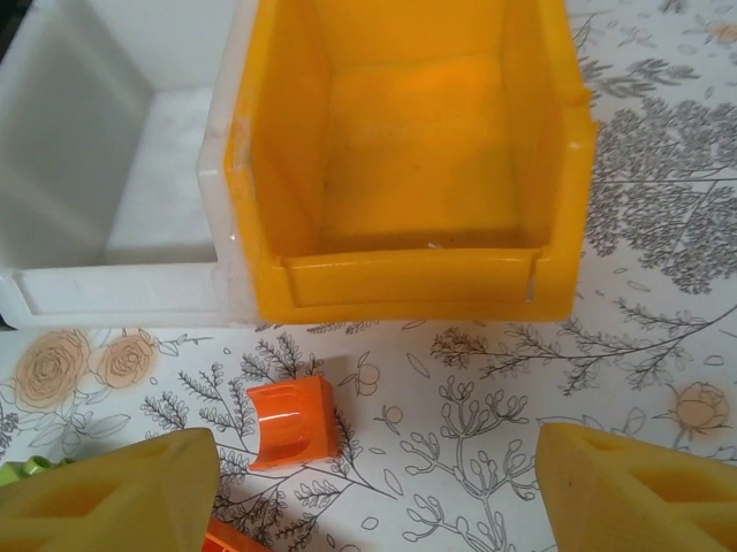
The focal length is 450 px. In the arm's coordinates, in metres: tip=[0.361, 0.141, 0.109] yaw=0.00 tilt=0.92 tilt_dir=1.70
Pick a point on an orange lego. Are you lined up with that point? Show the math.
Orange lego: at (297, 421)
Going straight down, the gripper lands at: (418, 471)
Gap right in the picture ~ -0.045 m
Gap up in the picture ~ 0.018 m
Picture right, in the arm's axes = (cos(yaw), sin(yaw)) = (cos(0.00), sin(0.00)) = (1.000, 0.000)
Picture up, in the arm's axes = (-sin(yaw), cos(yaw)) = (0.000, 1.000)
Move = gap right * picture right + gap up * picture up = -0.045 * (1.000, 0.000) + 0.018 * (0.000, 1.000) = (-0.045, 0.018) m
New position = tip + move = (0.361, 0.141) + (-0.045, 0.018) = (0.316, 0.159) m
Length of the move = sqrt((-0.045)**2 + 0.018**2) = 0.048 m
Lined up (within 0.02 m)? 0.048 >= 0.02, so no
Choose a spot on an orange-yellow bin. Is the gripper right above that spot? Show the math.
Orange-yellow bin: at (426, 161)
Going straight down, the gripper lands at: (418, 471)
Gap right in the picture ~ 0.014 m
Gap up in the picture ~ 0.147 m
Picture right, in the arm's axes = (cos(yaw), sin(yaw)) = (cos(0.00), sin(0.00)) = (1.000, 0.000)
Picture up, in the arm's axes = (-sin(yaw), cos(yaw)) = (0.000, 1.000)
Move = gap right * picture right + gap up * picture up = 0.014 * (1.000, 0.000) + 0.147 * (0.000, 1.000) = (0.014, 0.147) m
New position = tip + move = (0.361, 0.141) + (0.014, 0.147) = (0.375, 0.288) m
Length of the move = sqrt(0.014**2 + 0.147**2) = 0.148 m
Lined up (within 0.02 m)? 0.148 >= 0.02, so no
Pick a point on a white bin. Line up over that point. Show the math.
White bin: at (156, 184)
Going straight down, the gripper lands at: (418, 471)
Gap right in the picture ~ -0.142 m
Gap up in the picture ~ 0.157 m
Picture right, in the arm's axes = (cos(yaw), sin(yaw)) = (cos(0.00), sin(0.00)) = (1.000, 0.000)
Picture up, in the arm's axes = (-sin(yaw), cos(yaw)) = (0.000, 1.000)
Move = gap right * picture right + gap up * picture up = -0.142 * (1.000, 0.000) + 0.157 * (0.000, 1.000) = (-0.142, 0.157) m
New position = tip + move = (0.361, 0.141) + (-0.142, 0.157) = (0.219, 0.298) m
Length of the move = sqrt((-0.142)**2 + 0.157**2) = 0.212 m
Lined up to begin with (within 0.02 m)? 0.212 >= 0.02, so no
